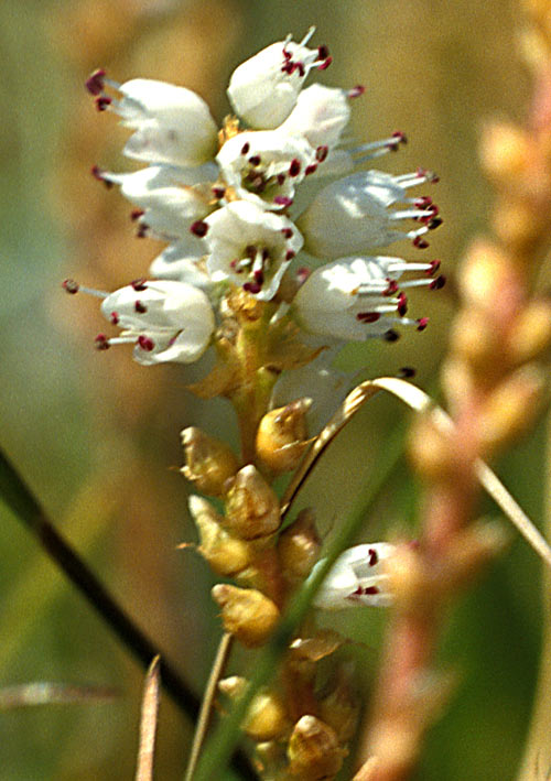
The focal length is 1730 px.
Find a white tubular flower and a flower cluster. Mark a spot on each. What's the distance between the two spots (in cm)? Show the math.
White tubular flower: at (157, 320), depth: about 5.8 cm
Flower cluster: at (261, 210), depth: about 5.5 cm
Offset across the image: about 0.5 cm
Depth offset = 5.8 - 5.5 = 0.3 cm
Total distance = sqrt(offset across the image^2 + depth offset^2) = sqrt(0.5^2 + 0.3^2) = 0.6 cm
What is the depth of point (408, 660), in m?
0.034
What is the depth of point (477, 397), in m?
0.034
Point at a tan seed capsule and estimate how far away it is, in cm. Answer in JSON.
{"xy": [218, 540], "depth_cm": 5.2}
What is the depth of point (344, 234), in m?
0.057
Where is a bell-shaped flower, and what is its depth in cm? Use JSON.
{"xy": [360, 297], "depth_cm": 5.7}
